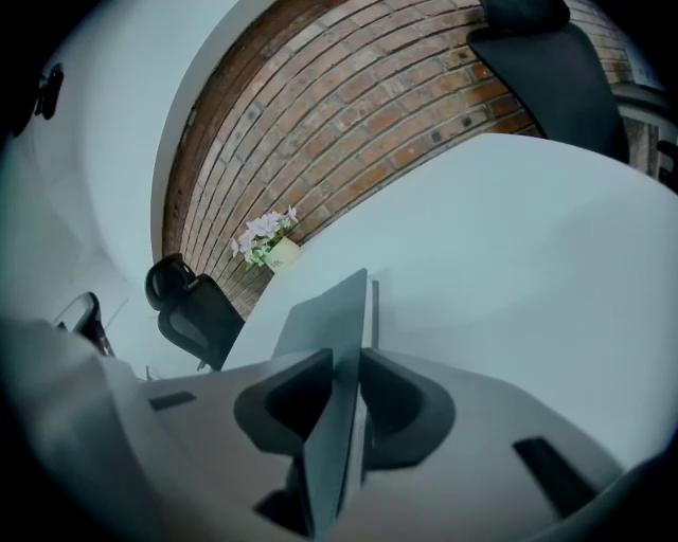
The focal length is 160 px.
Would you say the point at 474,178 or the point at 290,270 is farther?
the point at 290,270

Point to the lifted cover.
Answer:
[329, 319]

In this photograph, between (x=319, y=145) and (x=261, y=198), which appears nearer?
(x=319, y=145)

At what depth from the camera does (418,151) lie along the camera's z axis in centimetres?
37.7

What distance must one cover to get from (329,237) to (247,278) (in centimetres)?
71.0

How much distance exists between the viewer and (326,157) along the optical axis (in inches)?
16.81

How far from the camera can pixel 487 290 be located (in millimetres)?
102

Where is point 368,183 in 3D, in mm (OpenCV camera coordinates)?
(75, -271, 465)

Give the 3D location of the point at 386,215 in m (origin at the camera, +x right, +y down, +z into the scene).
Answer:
(0.084, -0.109, 0.307)

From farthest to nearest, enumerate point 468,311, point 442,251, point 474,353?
point 442,251
point 468,311
point 474,353

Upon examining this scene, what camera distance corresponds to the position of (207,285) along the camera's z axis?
67.9 centimetres

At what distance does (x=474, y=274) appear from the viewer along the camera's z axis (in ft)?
0.387

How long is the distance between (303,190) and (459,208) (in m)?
0.477

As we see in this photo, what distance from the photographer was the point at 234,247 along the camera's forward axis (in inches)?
18.32

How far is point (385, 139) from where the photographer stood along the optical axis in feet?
1.219

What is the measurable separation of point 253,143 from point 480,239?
2.132 ft

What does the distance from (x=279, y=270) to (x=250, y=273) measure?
43.0 cm

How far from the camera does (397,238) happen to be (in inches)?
9.02
